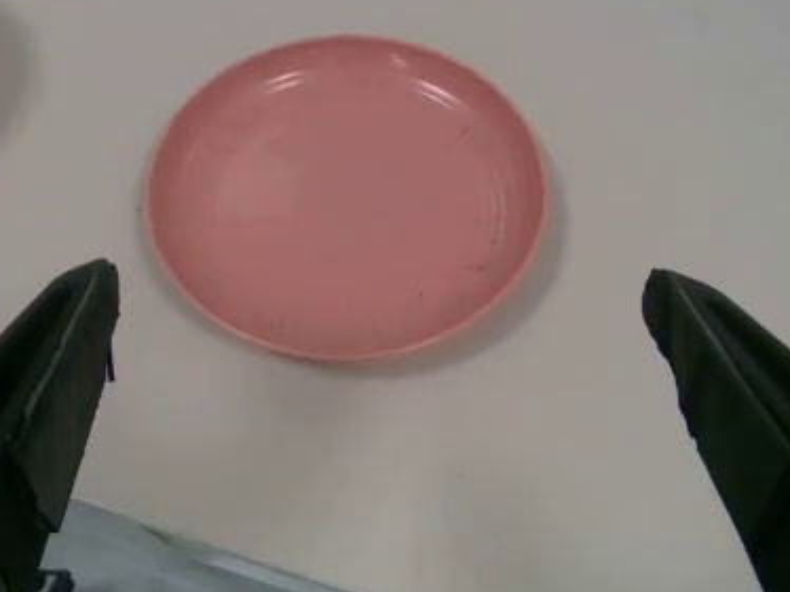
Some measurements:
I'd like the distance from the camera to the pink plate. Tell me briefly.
Close to 13.8 in.
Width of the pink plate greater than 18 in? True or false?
false
